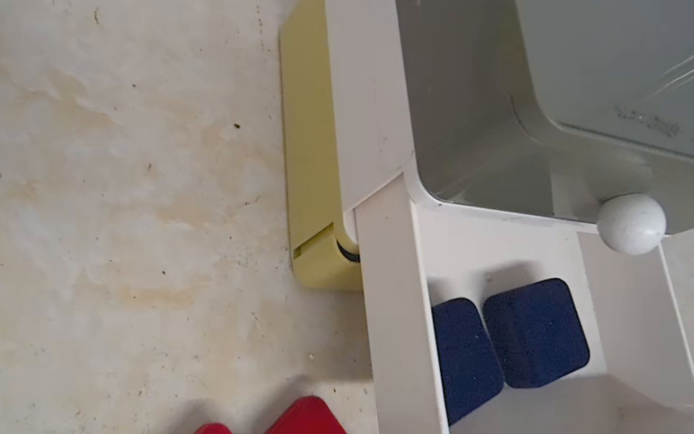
The camera sees the spot at pixel (285, 223) at a depth of 390 millimeters.
From the viewpoint of this photo, the spot at pixel (429, 56) is 274 millimeters away.
From the viewpoint of this photo, the spot at pixel (219, 309) is 346 millimeters away.
